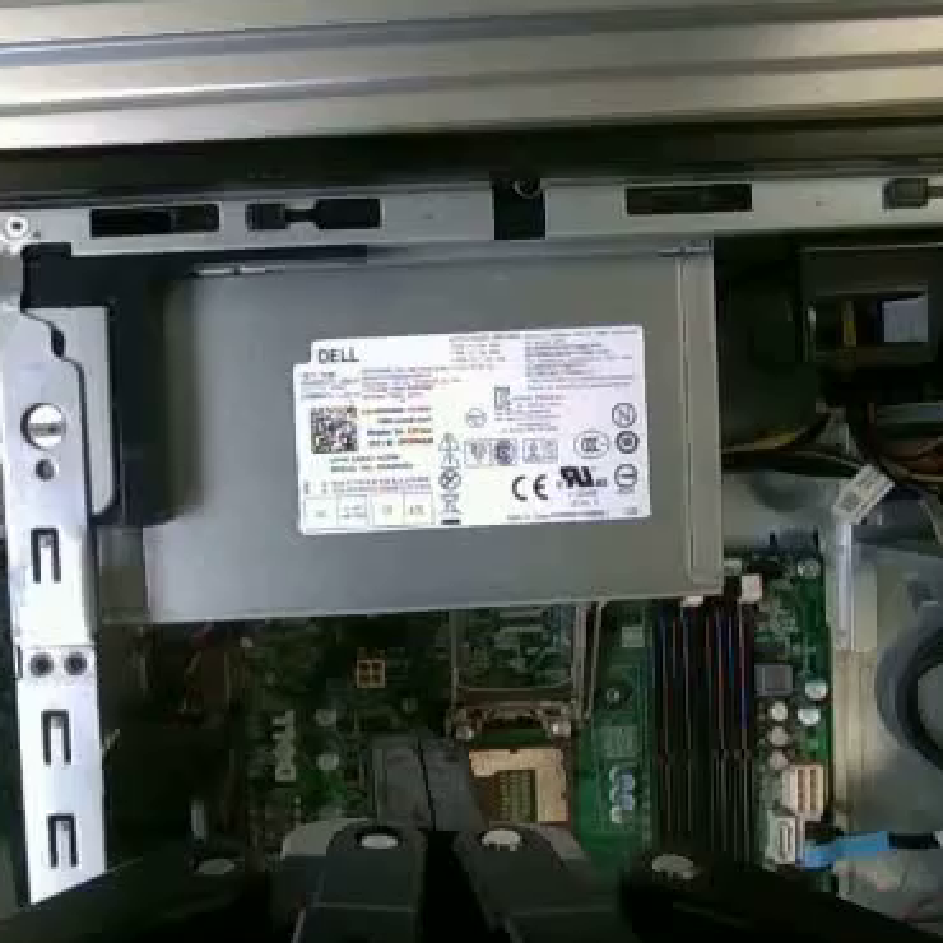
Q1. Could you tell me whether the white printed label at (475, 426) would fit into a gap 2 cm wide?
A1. No.

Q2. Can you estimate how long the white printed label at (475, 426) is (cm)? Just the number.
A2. 7.7

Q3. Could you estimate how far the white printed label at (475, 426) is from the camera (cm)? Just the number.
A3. 22.3

